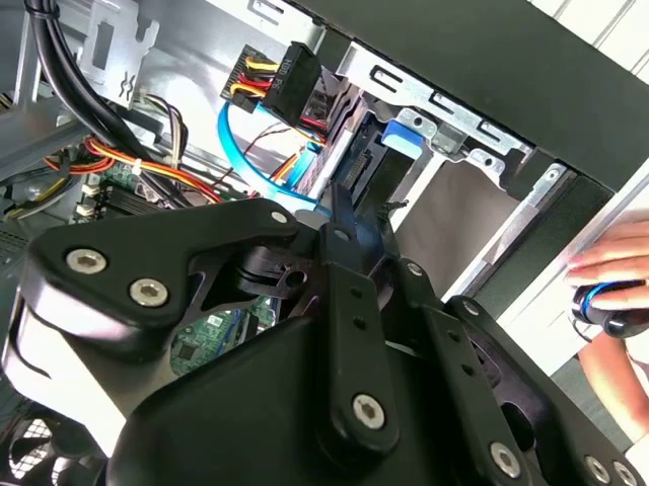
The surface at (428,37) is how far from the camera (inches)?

about 5.2in

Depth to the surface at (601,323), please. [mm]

about 372mm

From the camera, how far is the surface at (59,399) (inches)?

about 2.9in

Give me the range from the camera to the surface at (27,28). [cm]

about 18.1cm

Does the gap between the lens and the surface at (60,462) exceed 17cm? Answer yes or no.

yes

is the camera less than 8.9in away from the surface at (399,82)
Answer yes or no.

yes

